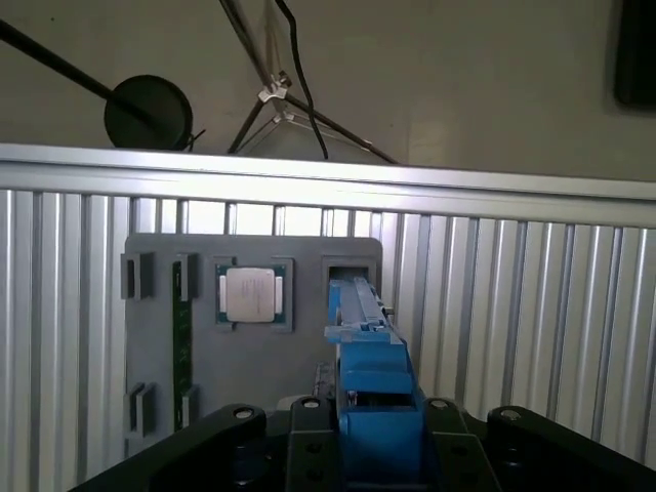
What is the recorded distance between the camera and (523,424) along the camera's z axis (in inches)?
4.22

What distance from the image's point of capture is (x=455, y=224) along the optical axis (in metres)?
0.333

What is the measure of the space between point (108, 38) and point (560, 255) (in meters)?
1.256

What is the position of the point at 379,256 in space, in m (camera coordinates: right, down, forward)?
(0.042, 0.004, 0.327)

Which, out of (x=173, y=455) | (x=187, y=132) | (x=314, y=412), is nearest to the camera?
(x=173, y=455)

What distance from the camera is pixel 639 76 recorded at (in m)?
1.079

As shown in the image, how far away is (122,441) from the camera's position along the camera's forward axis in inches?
13.07

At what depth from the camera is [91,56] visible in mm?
1108

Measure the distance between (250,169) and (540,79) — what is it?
111.8 centimetres

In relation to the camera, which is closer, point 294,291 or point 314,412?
point 314,412

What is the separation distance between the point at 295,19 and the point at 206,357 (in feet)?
3.478

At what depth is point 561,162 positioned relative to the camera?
1.134m

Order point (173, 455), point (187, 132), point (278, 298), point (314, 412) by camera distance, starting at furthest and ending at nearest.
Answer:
point (187, 132)
point (278, 298)
point (314, 412)
point (173, 455)

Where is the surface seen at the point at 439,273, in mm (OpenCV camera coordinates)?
(92, 18, 334)

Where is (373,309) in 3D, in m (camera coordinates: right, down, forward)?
(0.020, 0.025, 0.179)

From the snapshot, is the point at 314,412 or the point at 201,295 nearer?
the point at 314,412

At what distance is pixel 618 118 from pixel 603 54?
184mm

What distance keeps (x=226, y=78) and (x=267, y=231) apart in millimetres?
939

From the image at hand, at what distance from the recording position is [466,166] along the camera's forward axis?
1.129 m

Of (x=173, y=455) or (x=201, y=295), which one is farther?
(x=201, y=295)

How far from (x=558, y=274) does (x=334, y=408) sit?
0.293 m

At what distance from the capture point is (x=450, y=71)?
112.0cm

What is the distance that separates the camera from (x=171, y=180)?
1.069 feet
